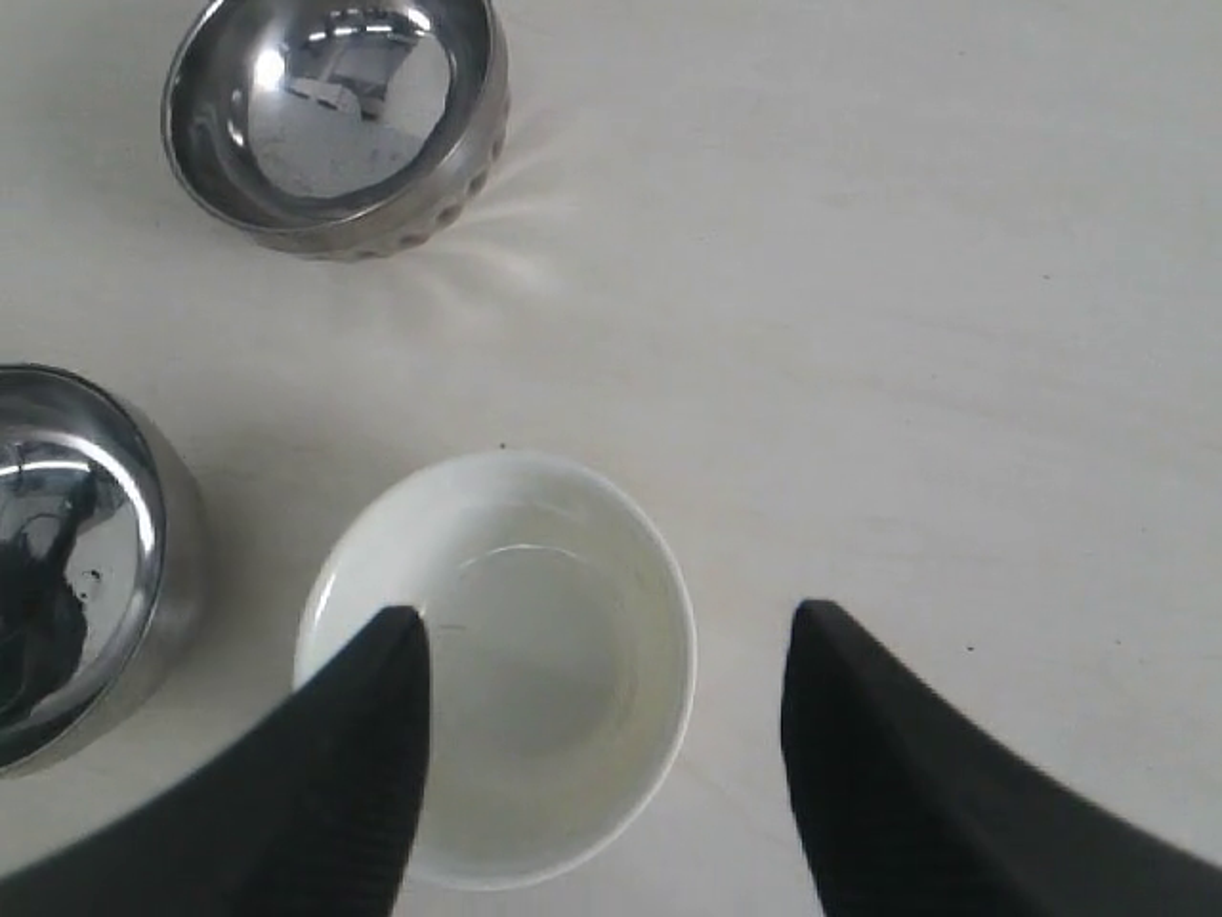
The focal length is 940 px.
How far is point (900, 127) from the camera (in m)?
0.37
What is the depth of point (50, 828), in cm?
35.7
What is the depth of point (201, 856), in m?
0.07
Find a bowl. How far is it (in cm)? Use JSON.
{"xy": [545, 587], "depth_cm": 33.9}
